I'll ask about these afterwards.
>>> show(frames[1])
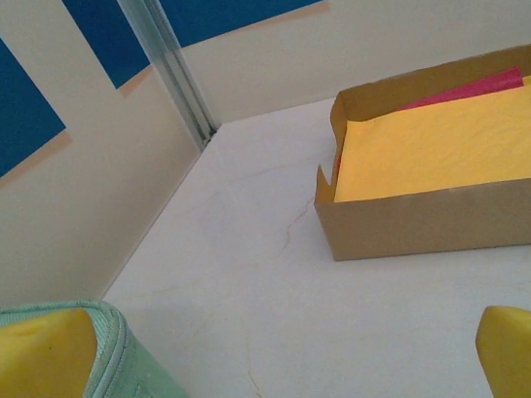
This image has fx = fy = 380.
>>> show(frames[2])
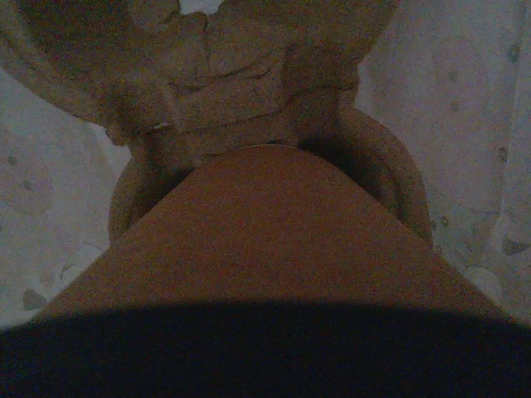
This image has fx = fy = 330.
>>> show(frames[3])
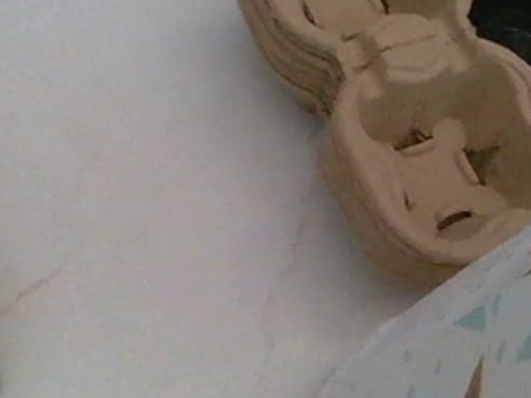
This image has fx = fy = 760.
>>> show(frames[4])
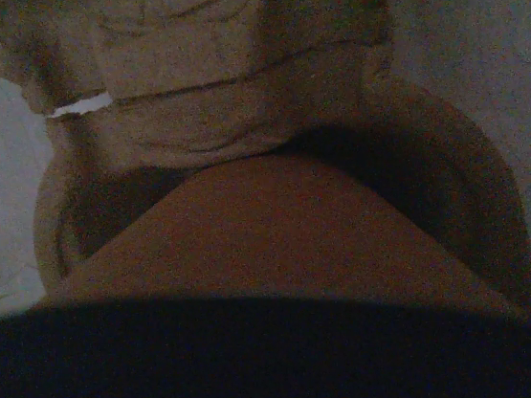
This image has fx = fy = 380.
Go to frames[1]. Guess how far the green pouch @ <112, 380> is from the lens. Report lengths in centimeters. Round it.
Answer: 18 cm
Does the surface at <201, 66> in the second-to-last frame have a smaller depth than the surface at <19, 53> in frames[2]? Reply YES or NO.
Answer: NO
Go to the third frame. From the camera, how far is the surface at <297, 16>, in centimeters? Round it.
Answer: 35 cm
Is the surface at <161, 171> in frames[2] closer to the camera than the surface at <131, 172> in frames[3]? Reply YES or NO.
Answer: YES
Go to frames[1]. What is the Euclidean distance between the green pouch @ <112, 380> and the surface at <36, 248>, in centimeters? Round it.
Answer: 27 cm
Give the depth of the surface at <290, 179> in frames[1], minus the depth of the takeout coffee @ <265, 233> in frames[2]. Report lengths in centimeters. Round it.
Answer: 37 cm
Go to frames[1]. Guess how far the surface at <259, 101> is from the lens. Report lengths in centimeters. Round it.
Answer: 64 cm
